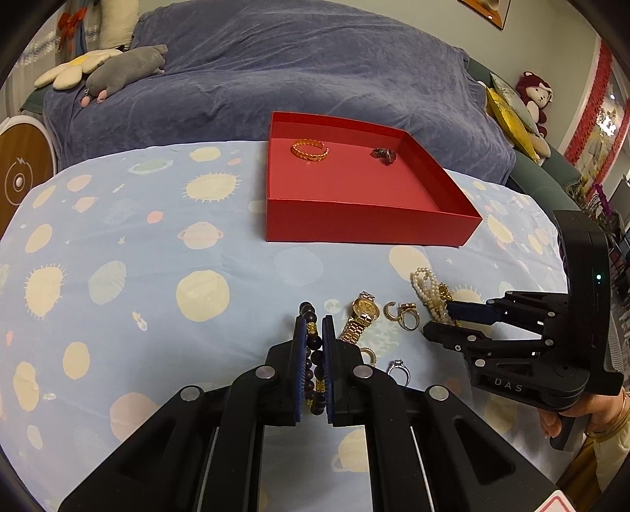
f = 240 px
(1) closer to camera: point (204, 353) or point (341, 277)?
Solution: point (204, 353)
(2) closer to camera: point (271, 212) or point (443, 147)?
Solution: point (271, 212)
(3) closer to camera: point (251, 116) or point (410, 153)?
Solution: point (410, 153)
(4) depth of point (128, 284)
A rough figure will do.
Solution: approximately 7 inches
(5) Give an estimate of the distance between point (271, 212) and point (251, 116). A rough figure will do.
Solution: approximately 26 inches
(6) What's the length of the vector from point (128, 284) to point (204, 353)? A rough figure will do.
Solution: approximately 4 inches
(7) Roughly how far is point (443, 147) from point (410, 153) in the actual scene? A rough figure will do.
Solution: approximately 25 inches
